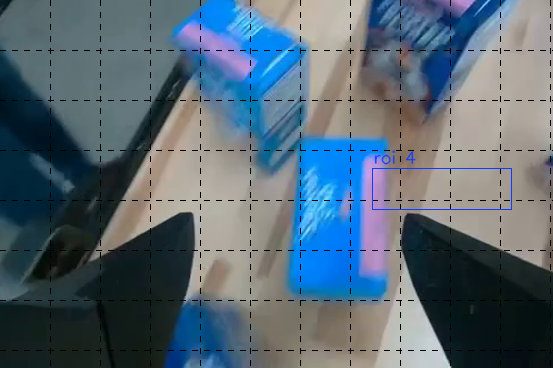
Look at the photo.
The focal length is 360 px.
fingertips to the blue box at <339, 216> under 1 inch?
nope
